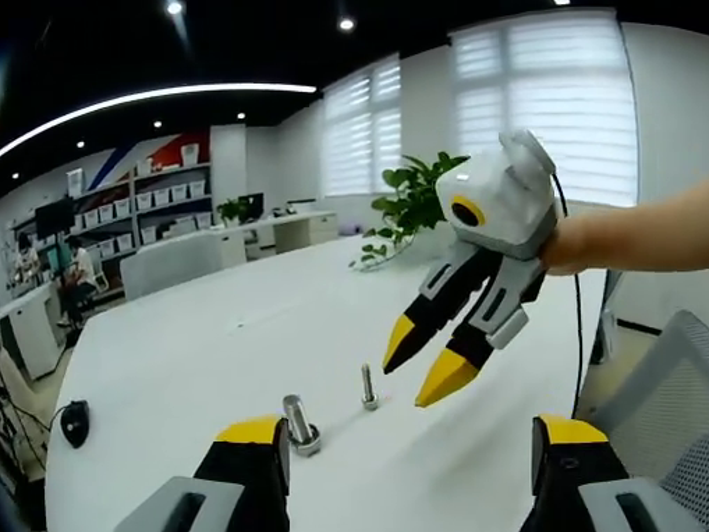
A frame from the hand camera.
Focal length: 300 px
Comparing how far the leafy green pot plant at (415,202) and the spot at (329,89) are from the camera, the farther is the spot at (329,89).
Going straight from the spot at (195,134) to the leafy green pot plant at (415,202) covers 429.7 cm.
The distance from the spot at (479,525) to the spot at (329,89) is 456.9 cm.
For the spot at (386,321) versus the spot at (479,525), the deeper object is the spot at (386,321).
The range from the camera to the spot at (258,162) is 464.0 cm.
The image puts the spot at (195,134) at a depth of 374.8 cm.
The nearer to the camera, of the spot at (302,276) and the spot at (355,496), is the spot at (355,496).
